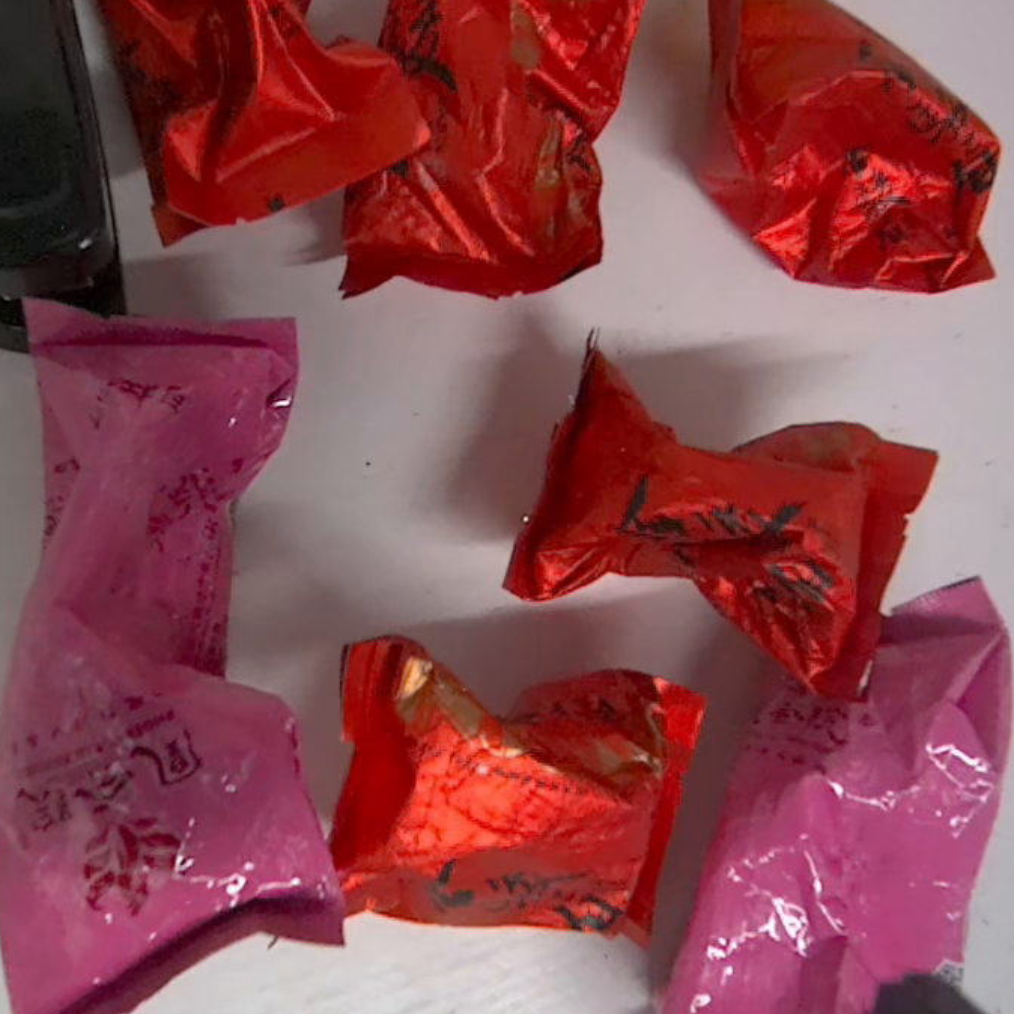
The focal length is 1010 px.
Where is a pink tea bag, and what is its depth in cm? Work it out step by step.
Pixel: (155, 822)
Endpoints: (118, 320), (173, 975)
Apparent size = sqrt((173 - 118)**2 + (975 - 320)**2) = 657 px
True size ~ 10.4 cm
Distance from the camera = focal length * true size / apparent size = 1010 * 10.4 / 657 = 16.0 cm
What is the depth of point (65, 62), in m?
0.173
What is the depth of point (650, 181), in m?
0.243
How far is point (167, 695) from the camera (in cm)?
15.2
